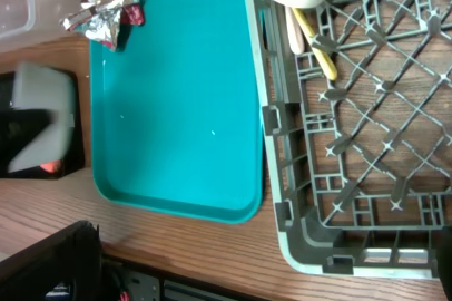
By how much, and which way, is the square grey plastic lattice rack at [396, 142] off to the side of the gripper in millimetres?
Right: 137 mm.
After a 300 mm push forward along its pointing axis, is the end effector still shy of the teal plastic tray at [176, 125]?
Yep.
gripper to the teal plastic tray: go left or go right?
Left.
